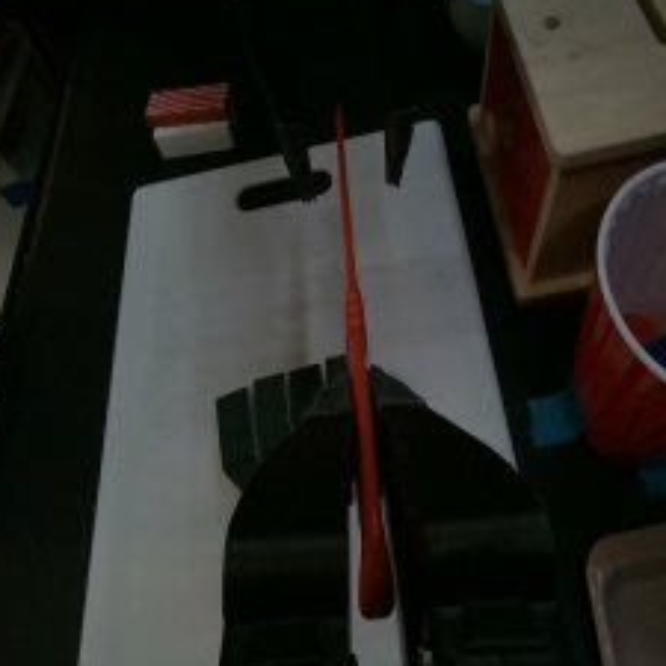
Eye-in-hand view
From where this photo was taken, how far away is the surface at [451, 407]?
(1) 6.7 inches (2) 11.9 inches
2
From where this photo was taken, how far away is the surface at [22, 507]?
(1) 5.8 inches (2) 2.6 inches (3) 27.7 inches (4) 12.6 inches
4
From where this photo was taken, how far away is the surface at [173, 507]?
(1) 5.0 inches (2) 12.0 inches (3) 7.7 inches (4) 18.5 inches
2
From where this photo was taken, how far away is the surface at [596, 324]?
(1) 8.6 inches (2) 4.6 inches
1
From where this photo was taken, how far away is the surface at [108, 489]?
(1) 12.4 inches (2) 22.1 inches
1
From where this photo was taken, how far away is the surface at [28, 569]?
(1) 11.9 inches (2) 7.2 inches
1
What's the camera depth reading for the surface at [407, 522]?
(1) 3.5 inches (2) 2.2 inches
1
